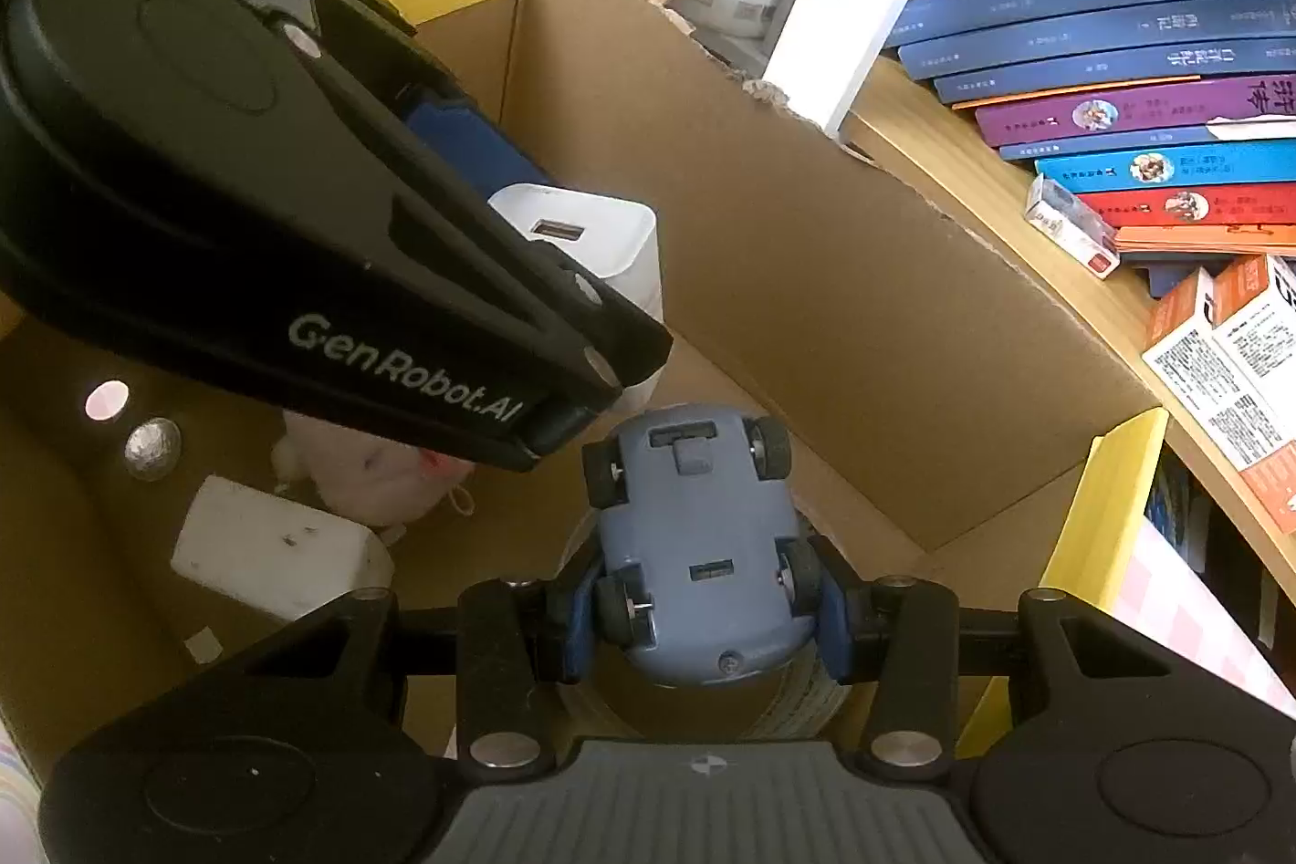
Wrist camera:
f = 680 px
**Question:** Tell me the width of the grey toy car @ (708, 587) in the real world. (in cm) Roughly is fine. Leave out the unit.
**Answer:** 4

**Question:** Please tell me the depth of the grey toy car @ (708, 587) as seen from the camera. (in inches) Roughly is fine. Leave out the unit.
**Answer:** 5

